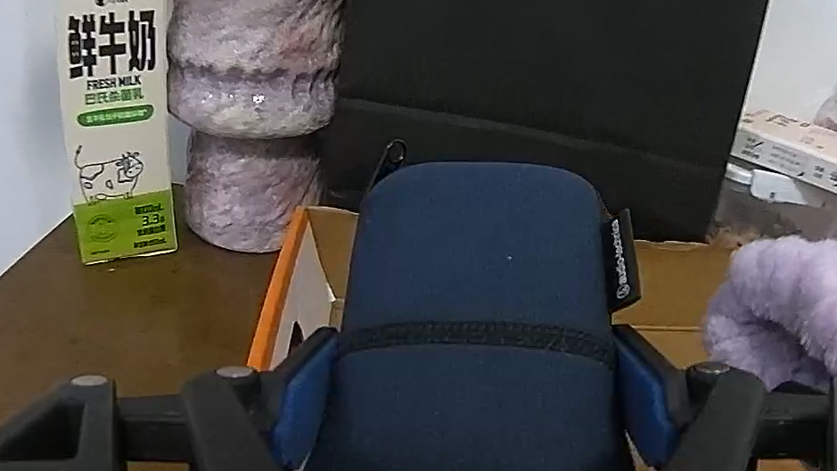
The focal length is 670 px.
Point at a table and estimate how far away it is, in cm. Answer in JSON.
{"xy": [34, 349], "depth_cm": 31.7}
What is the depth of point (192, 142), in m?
0.446
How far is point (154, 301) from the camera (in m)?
0.387
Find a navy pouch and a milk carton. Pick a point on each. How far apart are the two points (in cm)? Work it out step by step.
Navy pouch: at (480, 313), depth ≈ 13.5 cm
Milk carton: at (118, 90), depth ≈ 37.4 cm
Gap across the image ≈ 24.0 cm
Depth gap = 37.4 - 13.5 = 23.9 cm
Total distance = √(gap across the image² + depth gap²) = √(24.0² + 23.9²) = 33.9 cm
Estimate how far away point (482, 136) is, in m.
0.415
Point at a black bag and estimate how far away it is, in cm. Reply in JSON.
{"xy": [560, 1], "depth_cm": 38.4}
